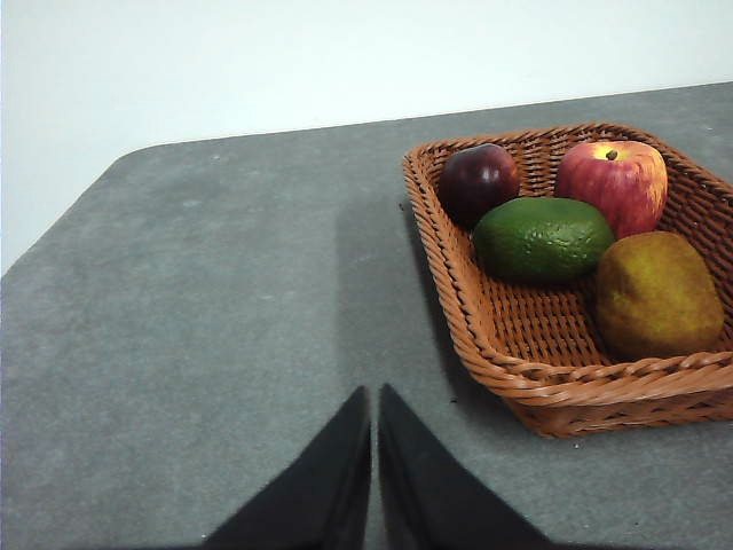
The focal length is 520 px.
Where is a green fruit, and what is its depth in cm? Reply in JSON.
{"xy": [535, 240], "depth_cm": 30.8}
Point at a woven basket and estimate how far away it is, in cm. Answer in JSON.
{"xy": [528, 343], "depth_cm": 29.2}
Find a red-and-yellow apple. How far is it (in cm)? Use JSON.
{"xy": [620, 177], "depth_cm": 32.8}
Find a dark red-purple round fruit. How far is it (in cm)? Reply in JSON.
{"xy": [479, 178], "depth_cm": 37.7}
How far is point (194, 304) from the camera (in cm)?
37.4
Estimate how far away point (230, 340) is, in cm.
33.6
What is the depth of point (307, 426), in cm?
27.1
